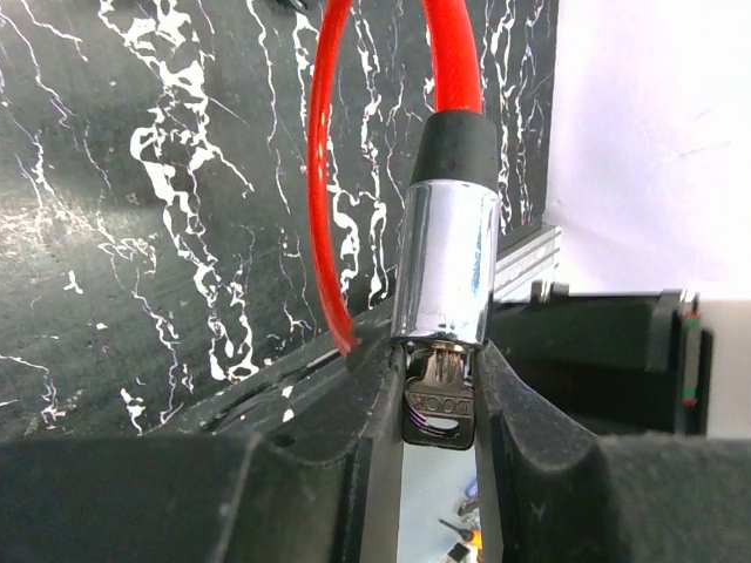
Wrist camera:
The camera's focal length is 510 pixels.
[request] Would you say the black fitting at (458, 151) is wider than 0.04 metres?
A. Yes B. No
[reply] B
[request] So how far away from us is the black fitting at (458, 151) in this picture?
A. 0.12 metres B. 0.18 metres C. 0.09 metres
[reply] A
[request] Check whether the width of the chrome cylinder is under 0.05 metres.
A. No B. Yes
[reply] B
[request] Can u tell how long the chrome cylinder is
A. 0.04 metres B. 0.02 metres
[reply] A
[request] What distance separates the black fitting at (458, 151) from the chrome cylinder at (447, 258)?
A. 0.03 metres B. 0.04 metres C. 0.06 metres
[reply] A
